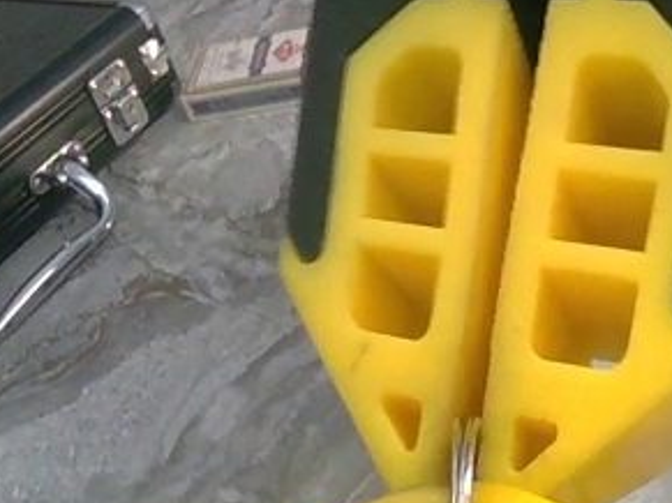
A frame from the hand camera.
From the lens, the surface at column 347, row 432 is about 33.1 centimetres away.
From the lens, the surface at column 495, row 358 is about 9.8 centimetres away.
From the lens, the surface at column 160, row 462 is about 34.3 centimetres away.
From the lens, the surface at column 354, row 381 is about 10.5 centimetres away.
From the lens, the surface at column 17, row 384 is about 39.3 centimetres away.
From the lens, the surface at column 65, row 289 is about 43.2 centimetres away.
